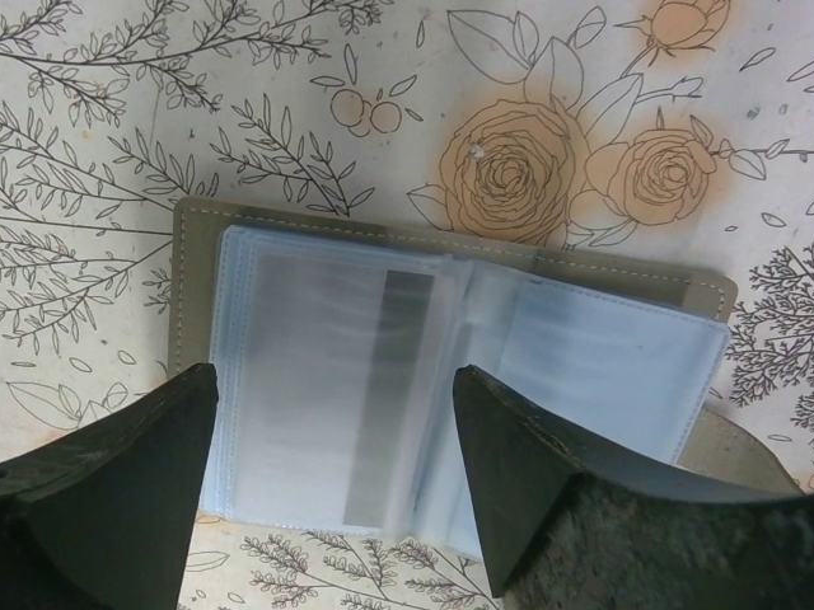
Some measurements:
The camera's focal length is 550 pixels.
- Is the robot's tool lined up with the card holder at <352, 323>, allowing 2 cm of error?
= yes
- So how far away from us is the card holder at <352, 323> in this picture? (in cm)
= 15.3
